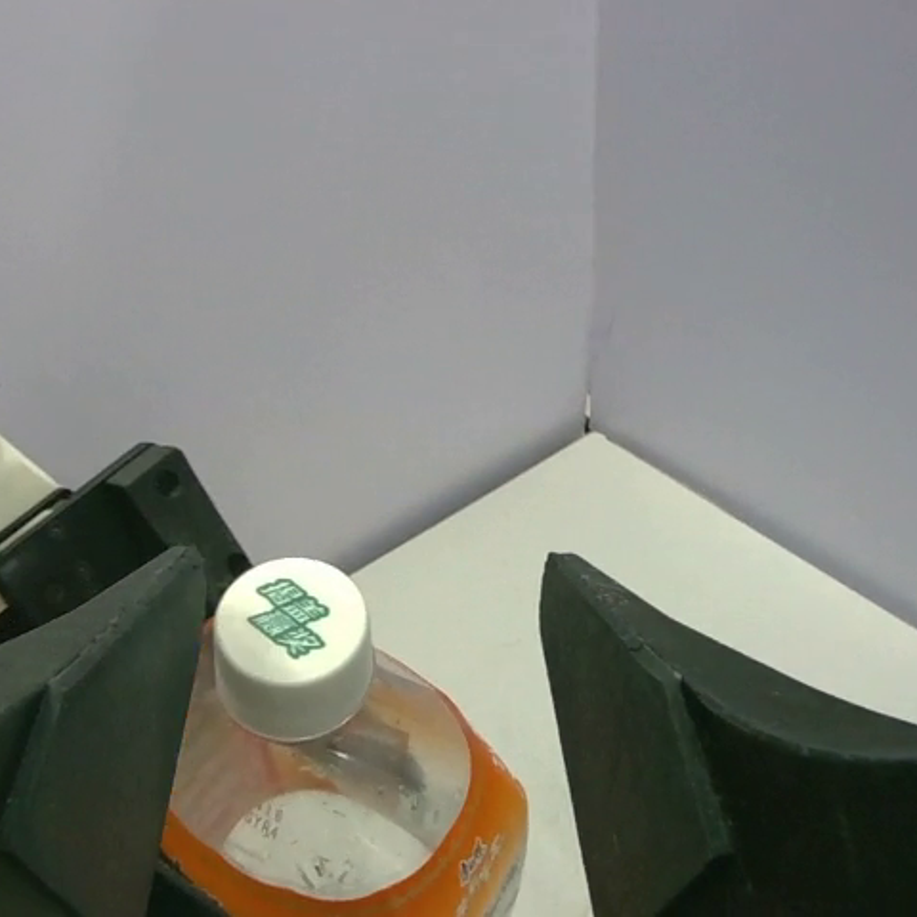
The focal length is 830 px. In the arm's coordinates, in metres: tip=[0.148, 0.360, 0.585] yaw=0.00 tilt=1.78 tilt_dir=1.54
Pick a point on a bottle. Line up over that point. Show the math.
Bottle: at (348, 801)
Going straight down, the gripper lands at: (397, 723)
Offset right in the image ≈ -0.012 m
Offset up in the image ≈ -0.011 m
Image right, in the arm's axes = (cos(yaw), sin(yaw)) = (cos(0.00), sin(0.00)) = (1.000, 0.000)
Image up, in the arm's axes = (-sin(yaw), cos(yaw)) = (0.000, 1.000)
Move = offset right × image right + offset up × image up = -0.012 × (1.000, 0.000) + (-0.011) × (0.000, 1.000) = (-0.012, -0.011) m
Goal = tip + move = (0.148, 0.360) + (-0.012, -0.011) = (0.136, 0.349) m
Distance to move = √((-0.012)² + (-0.011)²) = 0.016 m
Lined up already (within 0.02 m)? 0.016 < 0.02, so yes
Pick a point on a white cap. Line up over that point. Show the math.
White cap: at (293, 650)
Going straight down, the gripper lands at: (397, 723)
Offset right in the image ≈ -0.015 m
Offset up in the image ≈ -0.011 m, after correcting for the viewing angle (in raw pixels, the point is above the landing spot)
Image right, in the arm's axes = (cos(yaw), sin(yaw)) = (cos(0.00), sin(0.00)) = (1.000, 0.000)
Image up, in the arm's axes = (-sin(yaw), cos(yaw)) = (0.000, 1.000)
Move = offset right × image right + offset up × image up = -0.015 × (1.000, 0.000) + (-0.011) × (0.000, 1.000) = (-0.015, -0.011) m
Goal = tip + move = (0.148, 0.360) + (-0.015, -0.011) = (0.133, 0.349) m
Distance to move = √((-0.015)² + (-0.011)²) = 0.019 m
Lined up already (within 0.02 m)? 0.019 < 0.02, so yes
